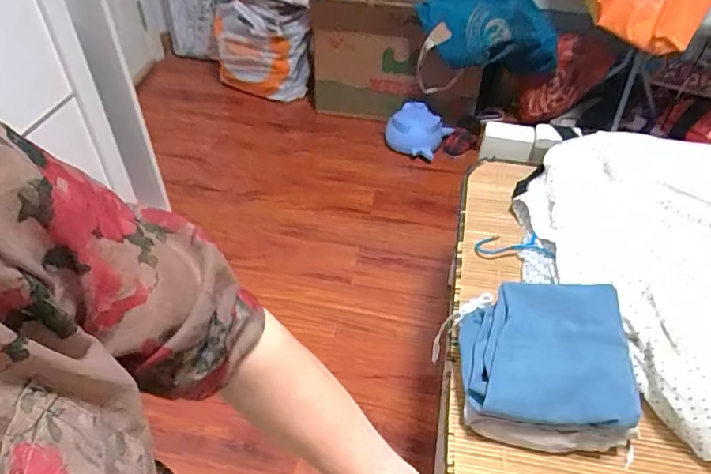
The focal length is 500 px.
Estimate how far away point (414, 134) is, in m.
1.726
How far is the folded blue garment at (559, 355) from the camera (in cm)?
65.3
